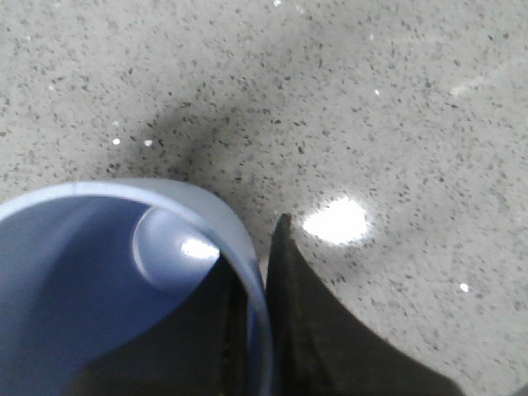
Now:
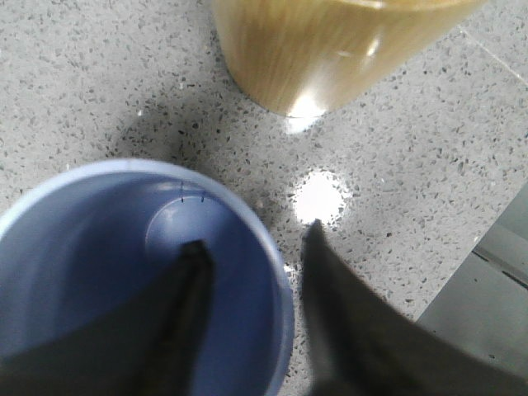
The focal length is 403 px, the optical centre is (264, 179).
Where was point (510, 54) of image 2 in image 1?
out of view
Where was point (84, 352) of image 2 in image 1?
on the gripper
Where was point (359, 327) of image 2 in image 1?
on the gripper
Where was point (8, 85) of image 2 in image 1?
out of view
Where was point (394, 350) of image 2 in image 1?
on the gripper
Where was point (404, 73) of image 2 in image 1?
out of view
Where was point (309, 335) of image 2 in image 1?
on the gripper
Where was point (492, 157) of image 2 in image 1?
out of view
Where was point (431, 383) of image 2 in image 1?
on the gripper
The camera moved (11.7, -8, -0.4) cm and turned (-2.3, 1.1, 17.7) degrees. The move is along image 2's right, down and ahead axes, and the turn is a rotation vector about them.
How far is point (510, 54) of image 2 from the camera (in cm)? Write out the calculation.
Same point in image 1: out of view, so can't triangulate
Estimated depth ≈ 20.4 cm
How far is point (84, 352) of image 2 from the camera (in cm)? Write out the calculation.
Same point in image 1: it moves with the camera, so can't triangulate
Estimated depth ≈ 6.5 cm
